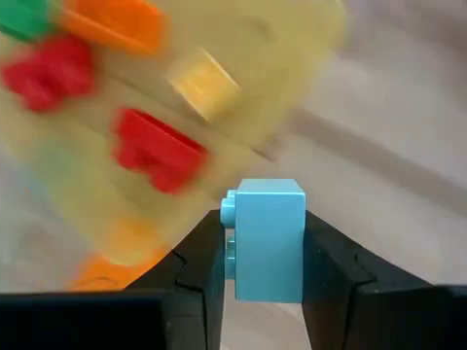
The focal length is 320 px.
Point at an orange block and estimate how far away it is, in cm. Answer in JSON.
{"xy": [121, 23], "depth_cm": 21.8}
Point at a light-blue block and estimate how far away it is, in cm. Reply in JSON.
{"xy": [264, 208], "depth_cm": 8.5}
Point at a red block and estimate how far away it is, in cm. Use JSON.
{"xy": [158, 152], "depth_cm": 20.5}
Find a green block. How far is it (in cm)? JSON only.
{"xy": [18, 16], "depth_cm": 22.7}
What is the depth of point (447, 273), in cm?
20.4
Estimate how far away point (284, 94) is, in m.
0.227
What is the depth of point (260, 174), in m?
0.227
